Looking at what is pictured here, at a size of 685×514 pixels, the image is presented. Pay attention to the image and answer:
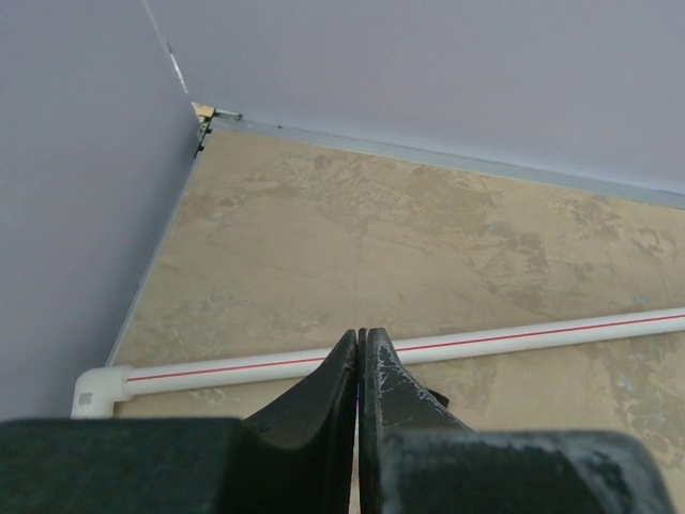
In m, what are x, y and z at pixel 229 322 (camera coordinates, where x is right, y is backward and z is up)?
(-0.118, -0.504, -0.070)

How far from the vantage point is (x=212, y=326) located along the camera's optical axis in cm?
50.4

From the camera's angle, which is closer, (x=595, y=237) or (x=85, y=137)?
(x=85, y=137)

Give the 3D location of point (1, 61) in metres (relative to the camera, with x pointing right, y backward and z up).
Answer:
(-0.244, -0.359, 0.141)

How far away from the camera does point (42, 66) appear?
1.289 ft

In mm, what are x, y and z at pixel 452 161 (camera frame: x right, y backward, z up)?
(143, -585, 124)

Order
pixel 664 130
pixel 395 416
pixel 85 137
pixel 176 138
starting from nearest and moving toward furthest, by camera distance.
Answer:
pixel 395 416 < pixel 85 137 < pixel 664 130 < pixel 176 138

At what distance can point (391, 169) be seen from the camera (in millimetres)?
582

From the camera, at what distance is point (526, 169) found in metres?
0.57

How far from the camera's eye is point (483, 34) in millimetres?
440

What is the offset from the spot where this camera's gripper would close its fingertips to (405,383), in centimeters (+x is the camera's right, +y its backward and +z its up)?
(0.5, 5.3, 0.0)

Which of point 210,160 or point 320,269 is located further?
point 210,160

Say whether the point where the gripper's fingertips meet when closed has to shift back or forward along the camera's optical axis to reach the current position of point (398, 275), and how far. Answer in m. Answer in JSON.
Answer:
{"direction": "forward", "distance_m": 0.371}

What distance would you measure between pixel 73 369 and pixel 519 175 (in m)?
0.55

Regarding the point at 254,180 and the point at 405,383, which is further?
the point at 254,180

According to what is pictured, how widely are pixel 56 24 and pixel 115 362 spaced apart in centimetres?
31.1

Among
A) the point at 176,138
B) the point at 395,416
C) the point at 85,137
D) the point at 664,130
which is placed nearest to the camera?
the point at 395,416

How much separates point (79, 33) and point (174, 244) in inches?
8.69

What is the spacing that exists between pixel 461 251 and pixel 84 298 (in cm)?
40.3

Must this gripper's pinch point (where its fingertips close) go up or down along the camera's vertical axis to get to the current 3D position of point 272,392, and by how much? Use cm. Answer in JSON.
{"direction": "down", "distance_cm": 10.9}

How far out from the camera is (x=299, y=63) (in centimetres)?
53.1

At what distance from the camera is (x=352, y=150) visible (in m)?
0.60

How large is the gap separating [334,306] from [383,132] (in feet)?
0.79

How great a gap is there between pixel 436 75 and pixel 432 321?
0.27 meters

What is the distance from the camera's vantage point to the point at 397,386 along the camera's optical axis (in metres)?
0.09

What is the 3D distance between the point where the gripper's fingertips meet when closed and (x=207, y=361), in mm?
357

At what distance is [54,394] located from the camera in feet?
1.53
